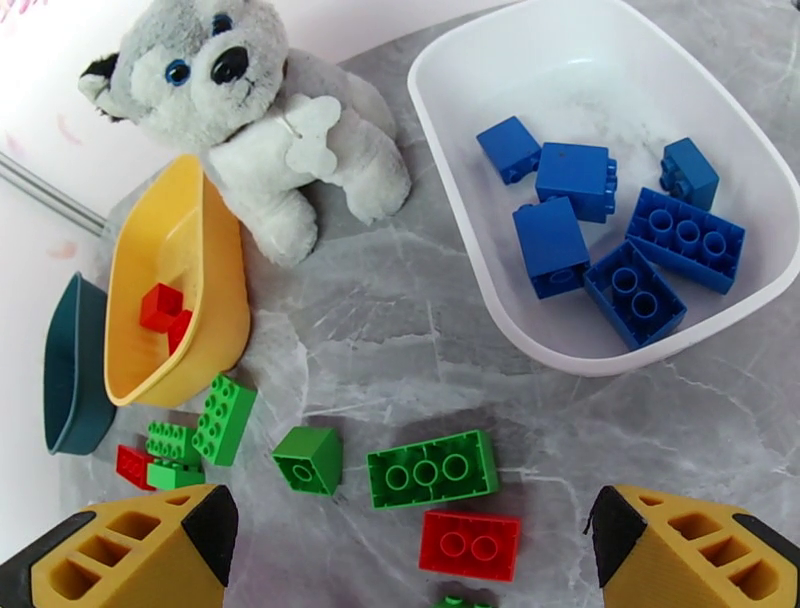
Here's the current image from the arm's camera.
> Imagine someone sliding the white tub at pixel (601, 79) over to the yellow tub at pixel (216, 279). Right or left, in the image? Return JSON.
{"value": "left"}
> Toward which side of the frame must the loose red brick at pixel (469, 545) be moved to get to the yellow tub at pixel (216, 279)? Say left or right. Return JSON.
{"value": "left"}
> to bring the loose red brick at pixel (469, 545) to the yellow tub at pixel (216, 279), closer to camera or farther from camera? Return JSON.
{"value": "farther"}
